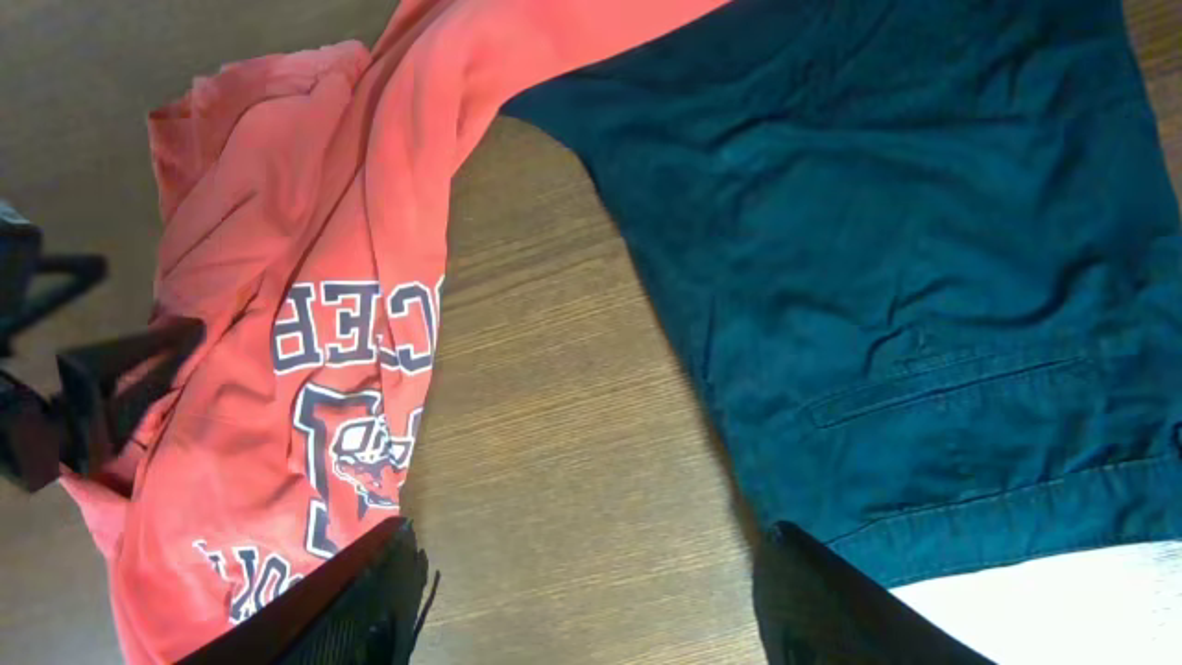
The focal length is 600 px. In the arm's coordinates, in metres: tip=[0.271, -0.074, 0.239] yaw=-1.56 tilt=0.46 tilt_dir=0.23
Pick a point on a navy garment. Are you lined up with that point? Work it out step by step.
Navy garment: at (876, 167)
Going straight down, the gripper lands at: (634, 401)
Offset right in the image ≈ 0.126 m
Offset up in the image ≈ 0.127 m
Image right, in the arm's axes = (cos(yaw), sin(yaw)) = (cos(-1.56), sin(-1.56)) = (0.011, -1.000)
Image up, in the arm's axes = (-sin(yaw), cos(yaw)) = (1.000, 0.011)
Move = offset right * image right + offset up * image up = 0.126 * (0.011, -1.000) + 0.127 * (1.000, 0.011) = (0.128, -0.125) m
Goal = tip + move = (0.271, -0.074) + (0.128, -0.125) = (0.399, -0.199) m
Length of the move = sqrt(0.128^2 + (-0.125)^2) = 0.179 m
Lined up (within 0.02 m)? 0.179 >= 0.02, so no
